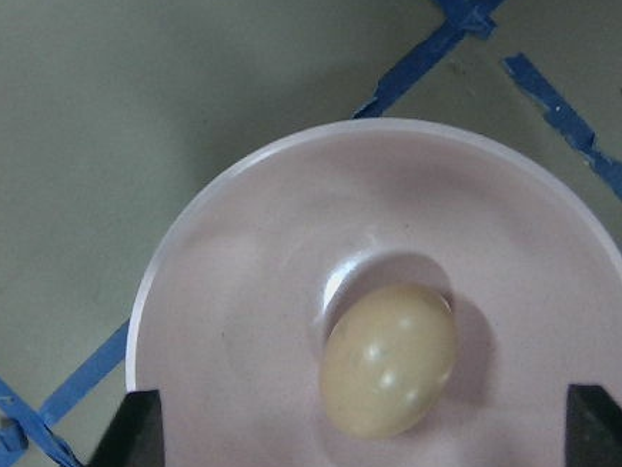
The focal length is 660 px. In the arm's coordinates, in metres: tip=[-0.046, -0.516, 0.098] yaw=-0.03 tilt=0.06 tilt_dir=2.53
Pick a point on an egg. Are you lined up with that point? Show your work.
Egg: pixel (387, 362)
Going straight down, the gripper lands at: (356, 321)
Offset right in the image ≈ 0.010 m
Offset up in the image ≈ -0.012 m
Image right, in the arm's axes = (cos(yaw), sin(yaw)) = (cos(-0.03), sin(-0.03)) = (1.000, -0.030)
Image up, in the arm's axes = (-sin(yaw), cos(yaw)) = (0.030, 1.000)
Move = offset right * image right + offset up * image up = 0.010 * (1.000, -0.030) + (-0.012) * (0.030, 1.000) = (0.010, -0.012) m
Goal = tip + move = (-0.046, -0.516) + (0.010, -0.012) = (-0.036, -0.528) m
Length of the move = sqrt(0.010^2 + (-0.012)^2) = 0.016 m
Lined up (within 0.02 m)? 0.016 < 0.02, so yes
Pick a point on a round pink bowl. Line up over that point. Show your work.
Round pink bowl: pixel (343, 209)
Going straight down, the gripper lands at: (356, 321)
Offset right in the image ≈ -0.004 m
Offset up in the image ≈ 0.037 m
Image right, in the arm's axes = (cos(yaw), sin(yaw)) = (cos(-0.03), sin(-0.03)) = (1.000, -0.030)
Image up, in the arm's axes = (-sin(yaw), cos(yaw)) = (0.030, 1.000)
Move = offset right * image right + offset up * image up = -0.004 * (1.000, -0.030) + 0.037 * (0.030, 1.000) = (-0.003, 0.037) m
Goal = tip + move = (-0.046, -0.516) + (-0.003, 0.037) = (-0.049, -0.479) m
Length of the move = sqrt((-0.003)^2 + 0.037^2) = 0.037 m
Lined up before moving (within 0.02 m)? 0.037 >= 0.02, so no
